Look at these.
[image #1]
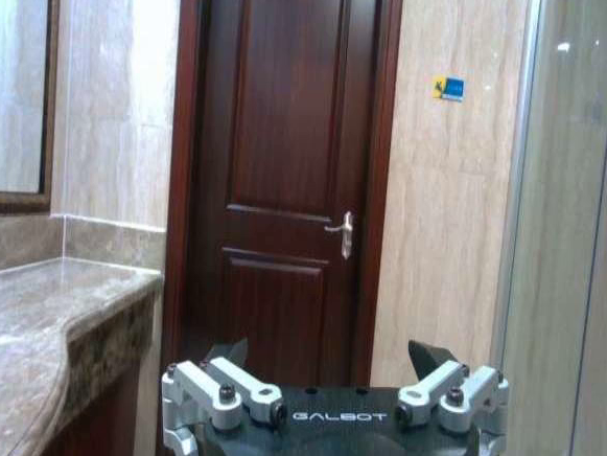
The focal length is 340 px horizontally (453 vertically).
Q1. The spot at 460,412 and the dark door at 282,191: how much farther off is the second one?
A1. 127.5 cm

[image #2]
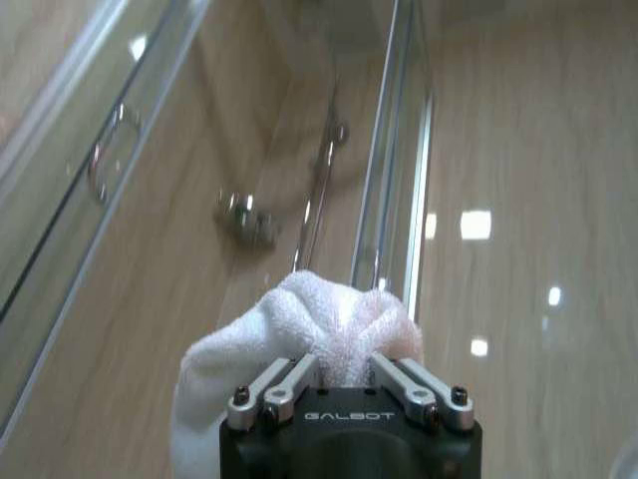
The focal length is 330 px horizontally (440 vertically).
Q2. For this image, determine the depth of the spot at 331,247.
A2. 130.6 cm

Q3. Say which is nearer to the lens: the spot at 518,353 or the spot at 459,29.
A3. the spot at 518,353

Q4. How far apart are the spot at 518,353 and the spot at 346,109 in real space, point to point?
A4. 100.1 cm

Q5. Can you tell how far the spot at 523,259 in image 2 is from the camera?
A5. 103.2 cm

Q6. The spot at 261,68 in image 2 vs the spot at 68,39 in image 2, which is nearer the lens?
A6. the spot at 68,39 in image 2

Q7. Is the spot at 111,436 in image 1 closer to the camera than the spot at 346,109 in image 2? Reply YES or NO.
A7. YES

